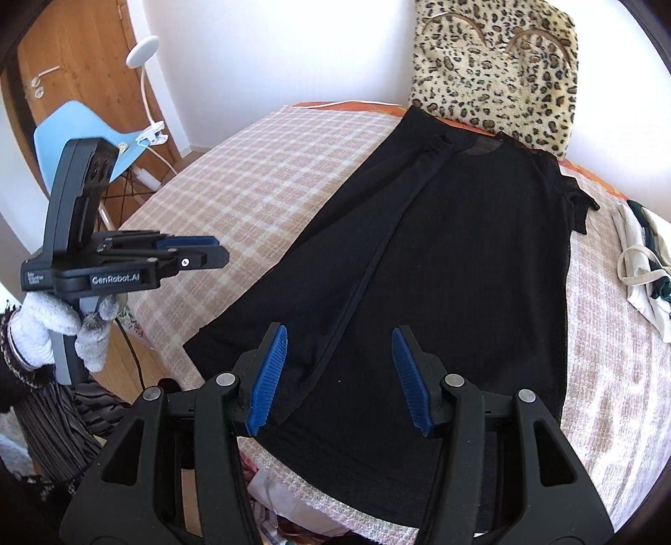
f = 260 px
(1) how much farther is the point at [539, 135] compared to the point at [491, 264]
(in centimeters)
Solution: Approx. 13.0 centimeters
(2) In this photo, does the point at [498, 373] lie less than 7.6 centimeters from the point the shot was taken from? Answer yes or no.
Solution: No
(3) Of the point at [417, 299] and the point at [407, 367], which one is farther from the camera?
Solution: The point at [417, 299]
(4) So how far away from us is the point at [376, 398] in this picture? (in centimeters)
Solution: Approx. 15.8 centimeters
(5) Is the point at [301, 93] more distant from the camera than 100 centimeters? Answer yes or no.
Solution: No
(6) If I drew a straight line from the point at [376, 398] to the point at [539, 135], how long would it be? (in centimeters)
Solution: Approx. 53.0 centimeters
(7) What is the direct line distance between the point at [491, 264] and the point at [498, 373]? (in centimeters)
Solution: Approx. 10.1 centimeters
